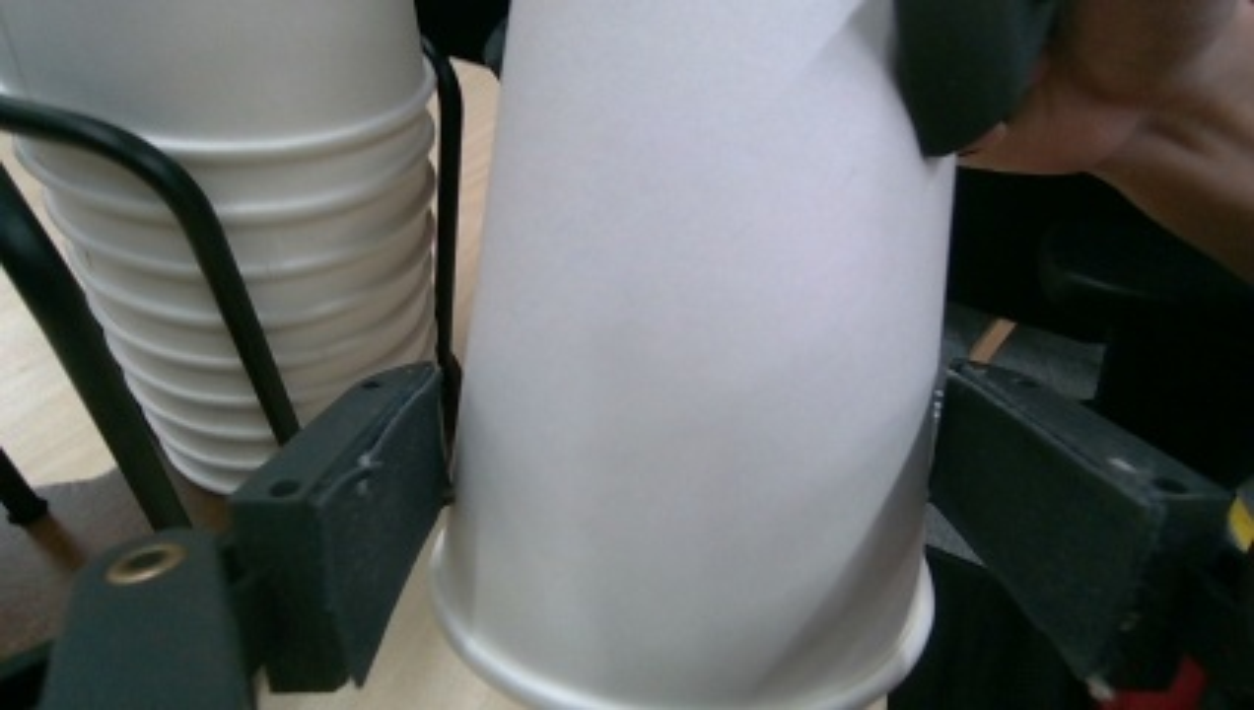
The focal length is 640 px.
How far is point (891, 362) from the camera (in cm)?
7.6
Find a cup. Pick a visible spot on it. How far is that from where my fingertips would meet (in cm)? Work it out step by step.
Where the fingertips would meet: pixel (682, 397), depth ~ 11.4 cm
Cup: pixel (696, 368), depth ~ 7.0 cm
Forward = object depth - fingertip depth = 7.0 - 11.4 = -4.4 cm
Right of the fingertips ~ -0.2 cm
Down from the fingertips ~ -0.6 cm
Total distance = sqrt(forward**2 + right**2 + down**2) = sqrt((-4.4)**2 + (-0.2)**2 + (-0.6)**2) = 4.4 cm
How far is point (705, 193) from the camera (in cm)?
6.6
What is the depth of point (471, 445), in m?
0.09
